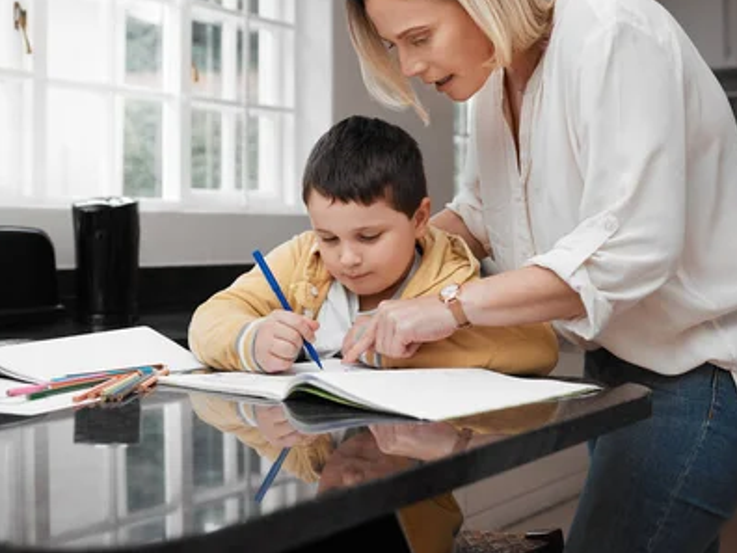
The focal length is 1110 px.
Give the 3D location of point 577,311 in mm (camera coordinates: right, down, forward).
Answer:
(230, 39, 1229)

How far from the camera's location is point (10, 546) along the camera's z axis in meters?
0.56

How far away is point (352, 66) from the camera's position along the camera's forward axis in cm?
357

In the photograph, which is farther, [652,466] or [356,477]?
[652,466]

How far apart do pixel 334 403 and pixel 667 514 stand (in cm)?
47

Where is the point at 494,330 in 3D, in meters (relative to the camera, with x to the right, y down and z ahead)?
(0.16, 0.07, 1.40)

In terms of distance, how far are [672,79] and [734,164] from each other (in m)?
0.17

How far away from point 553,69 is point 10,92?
181 centimetres

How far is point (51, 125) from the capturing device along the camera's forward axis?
2816 mm

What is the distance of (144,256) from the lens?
2.92 metres

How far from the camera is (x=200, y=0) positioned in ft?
10.6

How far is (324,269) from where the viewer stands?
1.59 m

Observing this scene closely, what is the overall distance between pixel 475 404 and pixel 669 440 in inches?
15.9

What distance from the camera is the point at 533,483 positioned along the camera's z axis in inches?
135

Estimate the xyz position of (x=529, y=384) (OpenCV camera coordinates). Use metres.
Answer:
(0.17, 0.11, 1.17)

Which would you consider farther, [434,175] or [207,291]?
[434,175]

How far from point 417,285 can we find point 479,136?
23 cm

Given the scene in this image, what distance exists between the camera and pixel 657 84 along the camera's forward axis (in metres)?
1.21

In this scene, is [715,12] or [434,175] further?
[715,12]

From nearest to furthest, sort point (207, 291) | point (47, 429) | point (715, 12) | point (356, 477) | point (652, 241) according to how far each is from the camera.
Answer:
point (356, 477) → point (47, 429) → point (652, 241) → point (207, 291) → point (715, 12)

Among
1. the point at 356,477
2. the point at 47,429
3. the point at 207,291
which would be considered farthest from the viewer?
the point at 207,291

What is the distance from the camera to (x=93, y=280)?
248 centimetres

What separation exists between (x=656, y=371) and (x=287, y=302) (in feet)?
1.56
